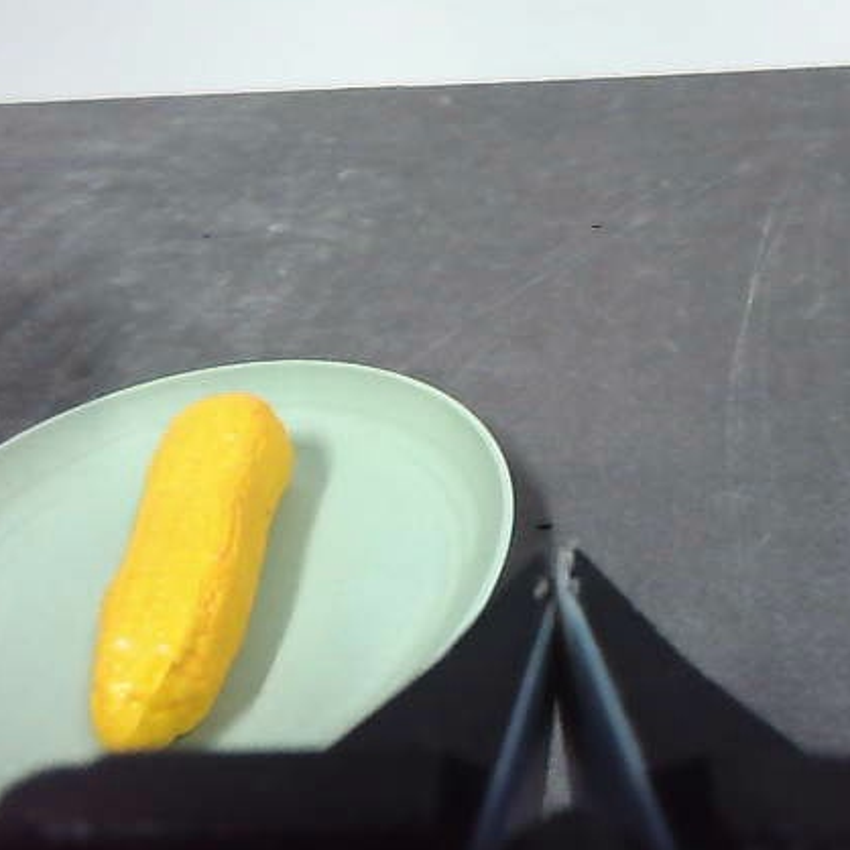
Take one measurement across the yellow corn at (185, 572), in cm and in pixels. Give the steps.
Real span: about 3.7 cm
Edge pixels: (124, 555), (255, 593)
Span in pixels = sqrt((255 - 124)^2 + (593 - 555)^2) = 136 px
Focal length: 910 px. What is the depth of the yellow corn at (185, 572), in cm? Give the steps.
Distance = focal length * real span / span in pixels = 910 * 3.7 / 136 = 24.8 cm
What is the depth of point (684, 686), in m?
0.091
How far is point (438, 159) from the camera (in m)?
0.617
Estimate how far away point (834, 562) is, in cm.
28.9
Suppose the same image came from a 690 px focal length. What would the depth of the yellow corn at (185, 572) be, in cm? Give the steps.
Distance = focal length * real span / span in pixels = 690 * 3.7 / 136 = 18.8 cm
